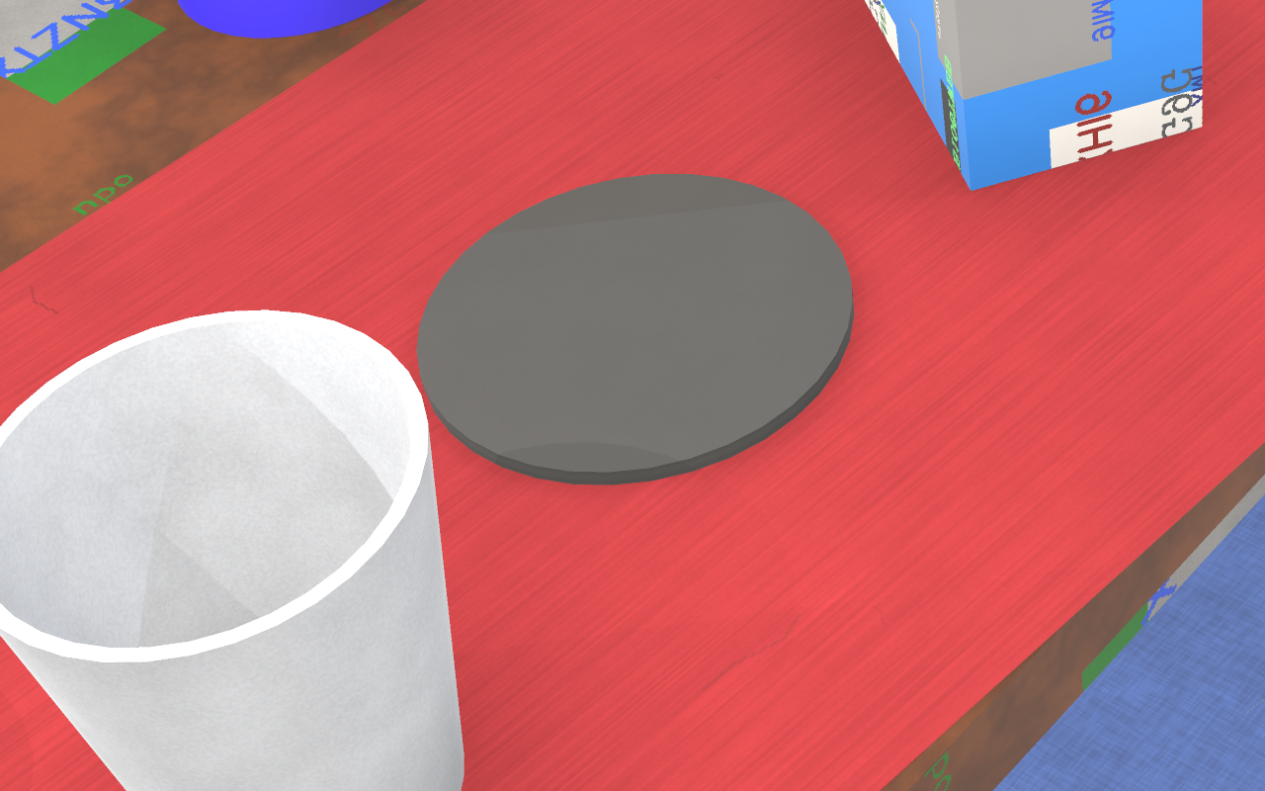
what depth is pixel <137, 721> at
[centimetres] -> 39.4
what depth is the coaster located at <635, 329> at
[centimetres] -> 54.1
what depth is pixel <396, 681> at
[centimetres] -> 41.2
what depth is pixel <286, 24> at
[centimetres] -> 65.4
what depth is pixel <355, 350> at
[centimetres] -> 42.5
